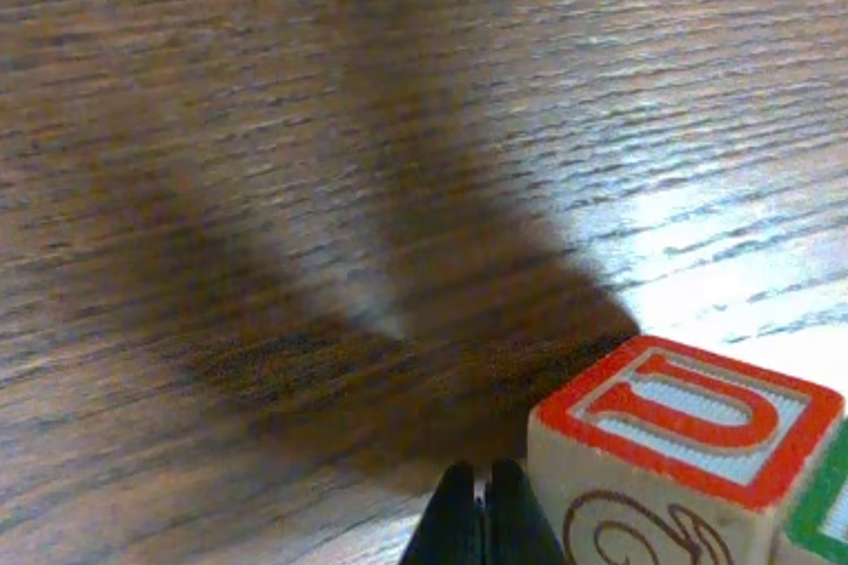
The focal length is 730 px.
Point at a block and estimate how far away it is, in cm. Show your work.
Pixel: (679, 434)
Edges: (529, 440), (772, 532)
Size in pixels = sqrt((772 - 529)^2 + (532 - 440)^2) = 260 px
Actual size ≈ 2.9 cm
Depth = focal length * actual size / size in pixels = 730 * 2.9 / 260 = 8.1 cm
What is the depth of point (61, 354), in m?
0.074
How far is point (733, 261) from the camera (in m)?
0.115
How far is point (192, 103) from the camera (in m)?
0.073
